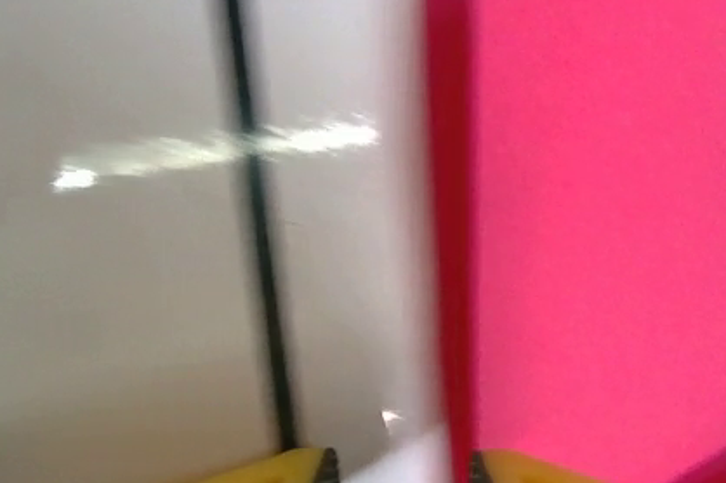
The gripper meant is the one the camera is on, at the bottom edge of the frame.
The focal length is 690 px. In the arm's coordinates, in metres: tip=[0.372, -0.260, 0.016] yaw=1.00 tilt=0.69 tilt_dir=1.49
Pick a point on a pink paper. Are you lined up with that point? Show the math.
Pink paper: at (652, 112)
Going straight down, the gripper lands at: (375, 460)
Offset right in the picture ≈ 0.051 m
Offset up in the picture ≈ 0.050 m
Picture right, in the arm's axes = (cos(yaw), sin(yaw)) = (cos(1.00), sin(1.00)) = (0.540, 0.841)
Picture up, in the arm's axes = (-sin(yaw), cos(yaw)) = (-0.841, 0.540)
Move = offset right × picture right + offset up × picture up = 0.051 × (0.540, 0.841) + 0.050 × (-0.841, 0.540) = (-0.015, 0.070) m
Goal = tip + move = (0.372, -0.260) + (-0.015, 0.070) = (0.357, -0.190) m
Length of the move = √((-0.015)² + 0.070²) = 0.072 m
Lined up (within 0.02 m)? 0.072 ≥ 0.02, so no
